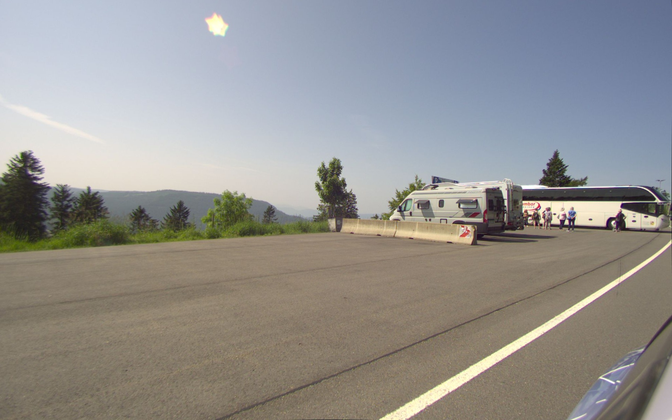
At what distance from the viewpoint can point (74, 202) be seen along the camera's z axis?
71917 millimetres

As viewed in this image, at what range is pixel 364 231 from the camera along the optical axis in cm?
1911

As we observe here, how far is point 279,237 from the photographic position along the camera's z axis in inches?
654

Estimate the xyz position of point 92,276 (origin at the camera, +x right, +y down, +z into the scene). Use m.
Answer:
(-4.89, 1.39, 7.10)

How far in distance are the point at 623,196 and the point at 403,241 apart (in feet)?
75.1

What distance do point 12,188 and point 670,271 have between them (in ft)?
328

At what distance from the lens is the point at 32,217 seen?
65.3 meters

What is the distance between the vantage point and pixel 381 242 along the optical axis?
14437 millimetres

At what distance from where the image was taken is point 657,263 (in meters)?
10.0

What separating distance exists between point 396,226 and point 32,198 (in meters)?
78.9

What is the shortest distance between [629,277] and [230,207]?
2183 cm

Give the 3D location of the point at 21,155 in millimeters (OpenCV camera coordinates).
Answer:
(-59077, -9209, 66214)

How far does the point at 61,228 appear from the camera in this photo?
13663mm

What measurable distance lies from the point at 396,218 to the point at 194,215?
11.0 meters

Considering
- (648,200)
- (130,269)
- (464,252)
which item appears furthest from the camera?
(648,200)

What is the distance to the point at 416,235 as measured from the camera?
16.5 meters

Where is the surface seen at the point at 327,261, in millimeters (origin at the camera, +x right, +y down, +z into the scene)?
(-114, 1439, 9415)

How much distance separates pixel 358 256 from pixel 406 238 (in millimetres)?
6511

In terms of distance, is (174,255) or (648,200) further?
(648,200)

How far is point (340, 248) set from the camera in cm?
1225

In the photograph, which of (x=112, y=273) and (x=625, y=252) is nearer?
(x=112, y=273)

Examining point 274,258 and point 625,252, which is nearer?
point 274,258

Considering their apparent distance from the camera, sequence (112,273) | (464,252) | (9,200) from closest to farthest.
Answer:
(112,273), (464,252), (9,200)
